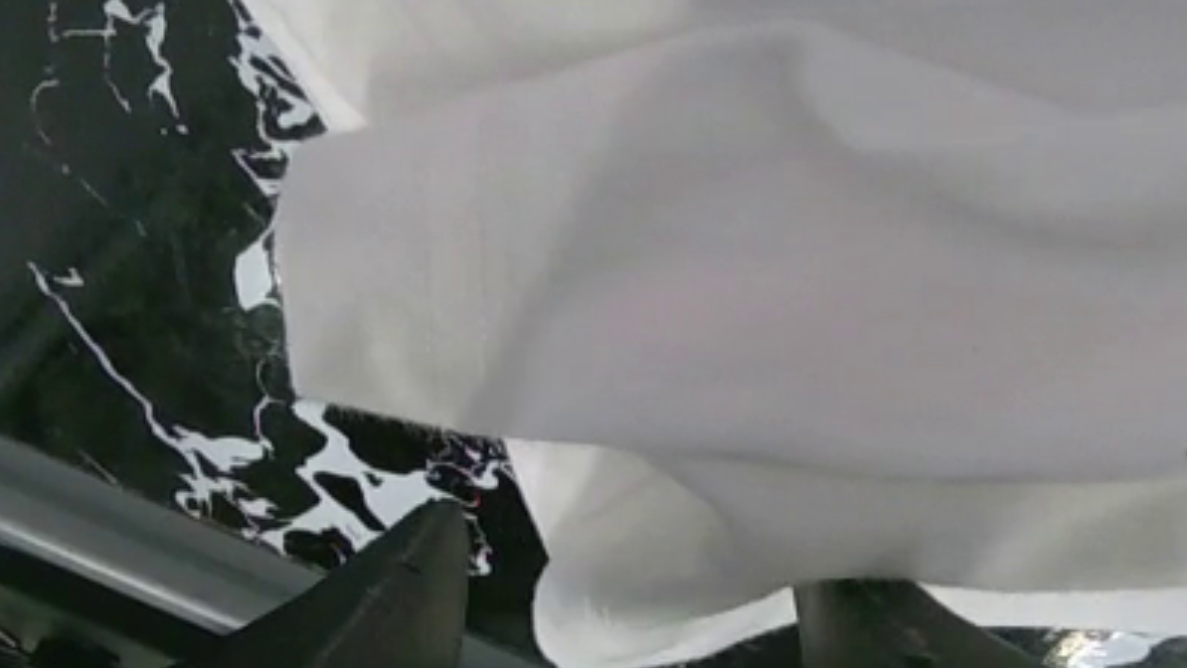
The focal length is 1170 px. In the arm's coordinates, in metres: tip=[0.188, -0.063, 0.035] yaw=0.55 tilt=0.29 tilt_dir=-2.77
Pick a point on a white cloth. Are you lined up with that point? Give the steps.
White cloth: pixel (982, 132)
Spot straight below the gripper: (690, 393)
Offset right in the image ≈ 0.031 m
Offset up in the image ≈ 0.054 m
Image right, in the arm's axes = (cos(yaw), sin(yaw)) = (cos(0.55), sin(0.55)) = (0.853, 0.523)
Image up, in the arm's axes = (-sin(yaw), cos(yaw)) = (-0.523, 0.853)
Move = offset right * image right + offset up * image up = 0.031 * (0.853, 0.523) + 0.054 * (-0.523, 0.853) = (-0.002, 0.062) m
New position = tip + move = (0.188, -0.063) + (-0.002, 0.062) = (0.186, -0.001) m
Distance to move = sqrt((-0.002)^2 + 0.062^2) = 0.062 m
Lined up (within 0.02 m)? 0.062 >= 0.02, so no
